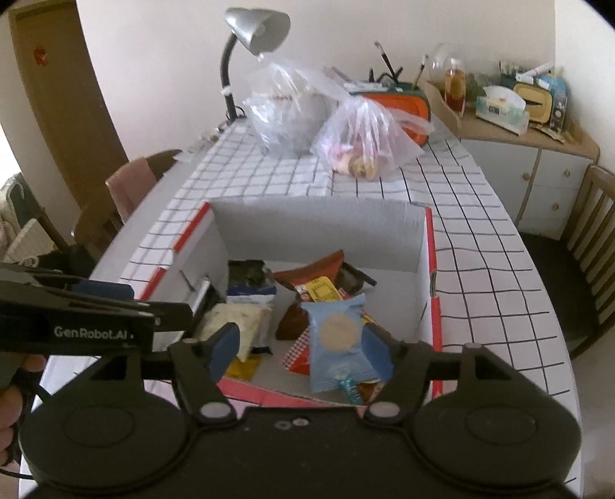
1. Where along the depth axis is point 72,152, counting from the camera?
1544 mm
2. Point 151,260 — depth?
451 mm
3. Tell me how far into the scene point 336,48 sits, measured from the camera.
730 mm
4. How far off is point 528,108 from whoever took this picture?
536 mm
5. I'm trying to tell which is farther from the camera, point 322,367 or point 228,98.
point 228,98
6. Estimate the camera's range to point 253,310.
285 mm
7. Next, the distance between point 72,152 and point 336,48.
2063 mm
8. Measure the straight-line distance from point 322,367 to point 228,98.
827 mm
